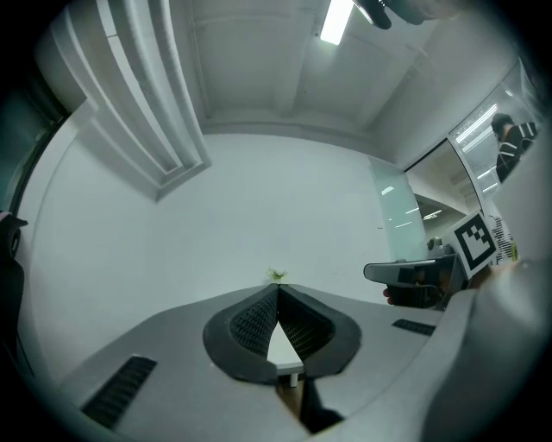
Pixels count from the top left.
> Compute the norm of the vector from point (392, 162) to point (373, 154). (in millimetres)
447 millimetres.
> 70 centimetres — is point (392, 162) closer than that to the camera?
No.
